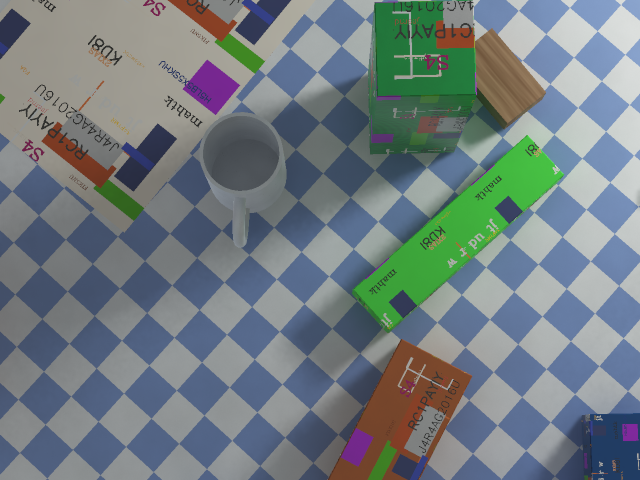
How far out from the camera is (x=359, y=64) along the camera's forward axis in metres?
1.348

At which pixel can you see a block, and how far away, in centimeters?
(503, 81), 131.7 centimeters

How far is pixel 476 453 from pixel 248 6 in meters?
0.435

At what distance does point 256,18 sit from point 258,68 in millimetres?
45

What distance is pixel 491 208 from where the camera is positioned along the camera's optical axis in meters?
1.293

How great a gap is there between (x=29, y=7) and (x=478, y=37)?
1.297 feet

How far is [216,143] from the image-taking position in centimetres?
129.6

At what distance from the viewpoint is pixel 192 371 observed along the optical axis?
1311mm

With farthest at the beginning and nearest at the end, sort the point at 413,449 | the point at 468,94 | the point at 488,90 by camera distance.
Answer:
the point at 488,90 → the point at 413,449 → the point at 468,94

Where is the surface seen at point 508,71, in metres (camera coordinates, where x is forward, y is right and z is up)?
(1.319, 0.161, 0.144)

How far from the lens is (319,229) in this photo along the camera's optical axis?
1328 millimetres

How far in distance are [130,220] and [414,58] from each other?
1.081ft

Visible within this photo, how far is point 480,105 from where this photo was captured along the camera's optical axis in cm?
134.2

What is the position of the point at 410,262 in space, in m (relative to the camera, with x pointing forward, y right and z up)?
(1.287, 0.076, -0.019)

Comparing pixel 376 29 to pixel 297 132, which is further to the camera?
pixel 297 132

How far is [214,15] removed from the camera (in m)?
1.355

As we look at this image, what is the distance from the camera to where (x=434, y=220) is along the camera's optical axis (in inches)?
50.86

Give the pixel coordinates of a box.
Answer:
(457, 234)

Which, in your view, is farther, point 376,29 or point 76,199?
point 76,199
